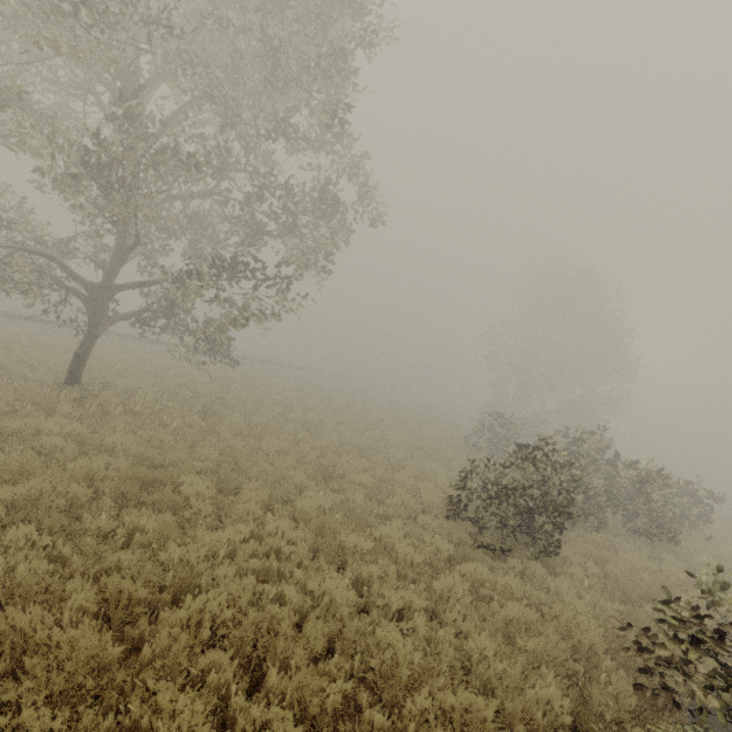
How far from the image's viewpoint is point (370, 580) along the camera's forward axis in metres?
7.68

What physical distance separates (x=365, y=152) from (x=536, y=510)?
471 inches

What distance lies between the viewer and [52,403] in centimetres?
1150

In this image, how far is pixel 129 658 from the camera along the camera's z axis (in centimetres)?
494

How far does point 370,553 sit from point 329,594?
2098 millimetres

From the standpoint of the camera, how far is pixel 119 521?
283 inches

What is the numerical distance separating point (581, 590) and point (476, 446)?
15.8 meters

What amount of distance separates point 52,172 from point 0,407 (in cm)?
556

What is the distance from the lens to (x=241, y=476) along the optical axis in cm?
1096

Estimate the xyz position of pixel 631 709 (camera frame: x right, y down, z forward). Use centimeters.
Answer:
(336, 434, 561)

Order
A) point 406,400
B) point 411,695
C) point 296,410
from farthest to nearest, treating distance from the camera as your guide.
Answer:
point 406,400, point 296,410, point 411,695

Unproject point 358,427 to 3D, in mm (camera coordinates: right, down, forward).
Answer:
(-354, 3113, 22432)

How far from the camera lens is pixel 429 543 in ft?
30.2

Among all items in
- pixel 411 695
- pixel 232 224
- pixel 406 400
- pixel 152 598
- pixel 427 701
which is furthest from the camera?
pixel 406 400

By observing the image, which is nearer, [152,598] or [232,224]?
[152,598]

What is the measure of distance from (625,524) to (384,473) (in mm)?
8542

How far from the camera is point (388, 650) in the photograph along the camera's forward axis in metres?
5.30

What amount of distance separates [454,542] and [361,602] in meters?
3.71

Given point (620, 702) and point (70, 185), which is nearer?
point (620, 702)

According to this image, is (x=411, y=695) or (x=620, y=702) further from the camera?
(x=620, y=702)

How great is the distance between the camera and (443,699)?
4878 mm

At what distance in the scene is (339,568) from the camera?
8.21 meters
